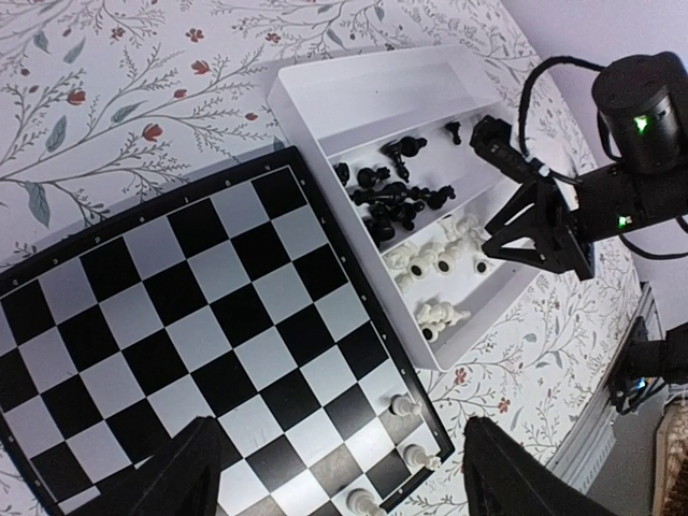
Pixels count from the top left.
Gripper needs to go left or right to reach the board at (220, 301)? left
to reach the white pawn at (416, 457) the gripper should move how much each direction in its frame
Measure in cm. right: 5.6, down: 15.6 and forward: 9.2
How much distance separates the camera from the board at (220, 301)? Measure in cm. Number only. 22.0
